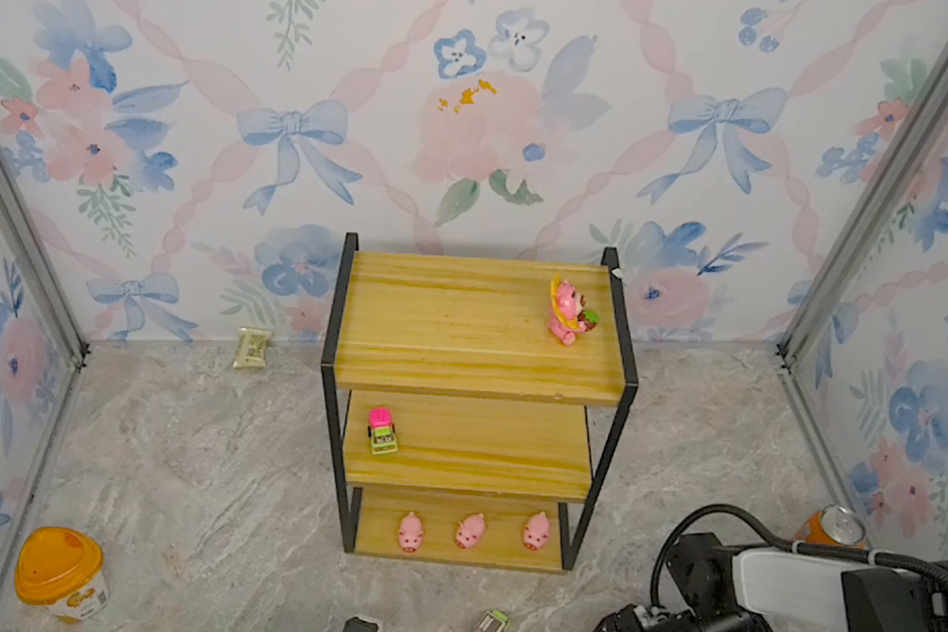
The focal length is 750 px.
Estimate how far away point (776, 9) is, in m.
0.861
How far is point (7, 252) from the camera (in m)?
1.072
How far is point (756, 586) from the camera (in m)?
0.680
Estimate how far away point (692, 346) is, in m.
1.237
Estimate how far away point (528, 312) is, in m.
0.779
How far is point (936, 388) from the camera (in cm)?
95.0
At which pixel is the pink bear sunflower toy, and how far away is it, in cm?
(570, 317), 72.4 cm
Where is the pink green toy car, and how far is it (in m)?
(382, 430), 0.860 m
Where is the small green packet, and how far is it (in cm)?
(252, 353), 120.0 cm
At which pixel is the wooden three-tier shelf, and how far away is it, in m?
(476, 402), 0.720 m
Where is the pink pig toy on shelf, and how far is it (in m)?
(536, 533), 0.976 m
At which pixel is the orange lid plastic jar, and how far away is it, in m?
(59, 570), 0.851 m
